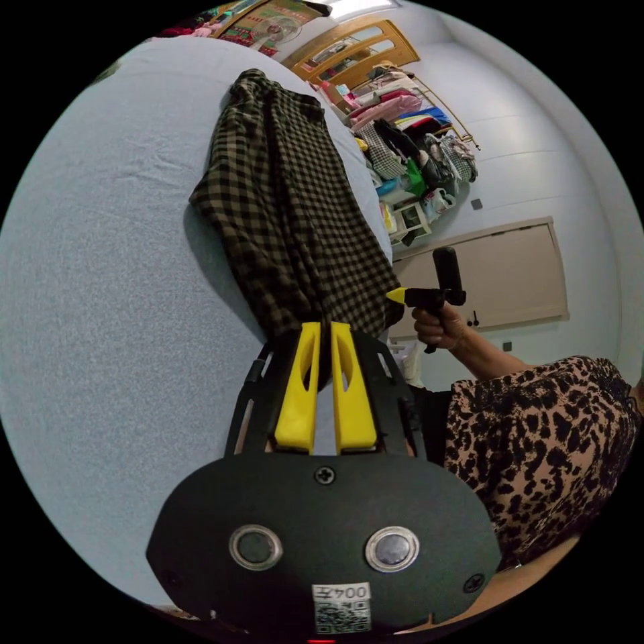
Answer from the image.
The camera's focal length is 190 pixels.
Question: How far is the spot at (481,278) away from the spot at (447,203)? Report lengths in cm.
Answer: Around 92.2 centimeters.

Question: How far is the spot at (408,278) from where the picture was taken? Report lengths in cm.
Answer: I'd say 228.2 centimeters.

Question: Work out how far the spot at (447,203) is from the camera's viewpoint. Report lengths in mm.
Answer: Maybe 1511 millimeters.

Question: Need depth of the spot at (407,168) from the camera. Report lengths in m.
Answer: It's roughly 1.306 meters from the lens.

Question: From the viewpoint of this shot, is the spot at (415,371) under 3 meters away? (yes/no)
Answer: Yes

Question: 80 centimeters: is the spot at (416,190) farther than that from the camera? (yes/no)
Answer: Yes

